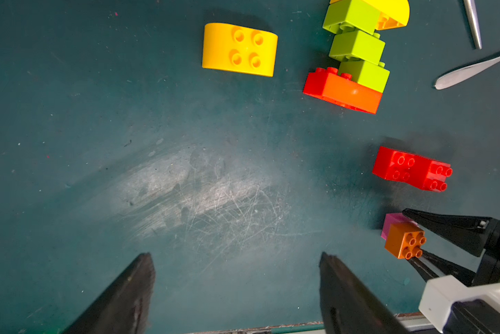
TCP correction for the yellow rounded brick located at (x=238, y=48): right: 0 millimeters and up: 64 millimeters
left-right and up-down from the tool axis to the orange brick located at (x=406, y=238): right: 189 millimeters and down: 125 millimeters
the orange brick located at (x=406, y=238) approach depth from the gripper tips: 122 millimeters
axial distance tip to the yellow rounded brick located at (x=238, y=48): 129 millimeters
